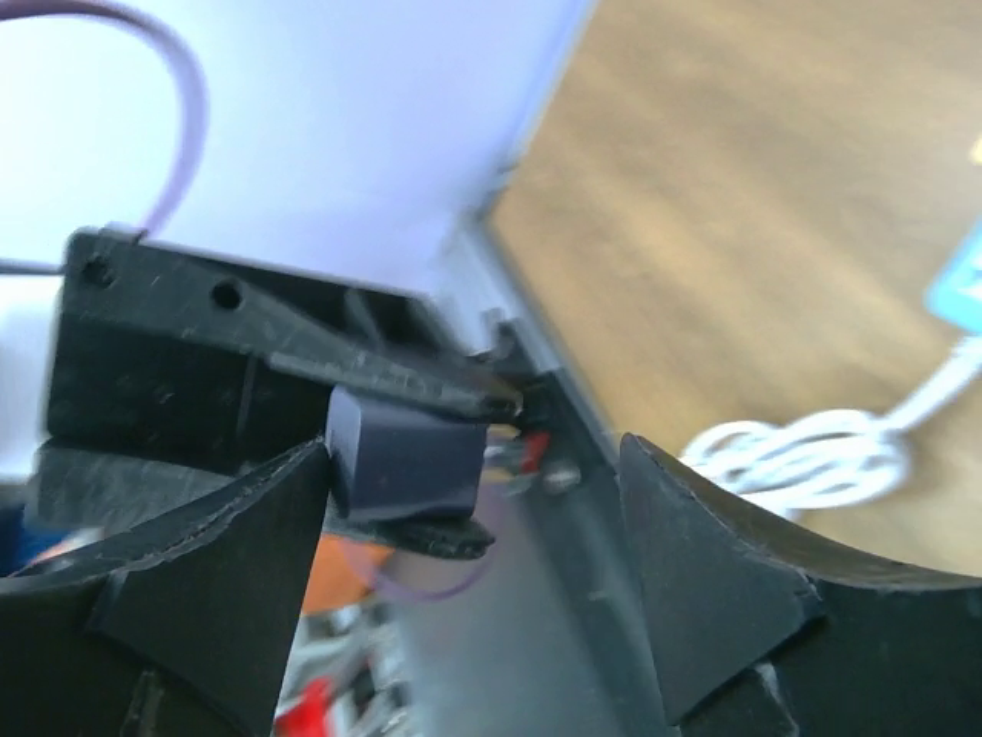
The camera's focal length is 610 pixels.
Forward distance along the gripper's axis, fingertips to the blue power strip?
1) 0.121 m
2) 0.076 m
1
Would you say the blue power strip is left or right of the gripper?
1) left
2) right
2
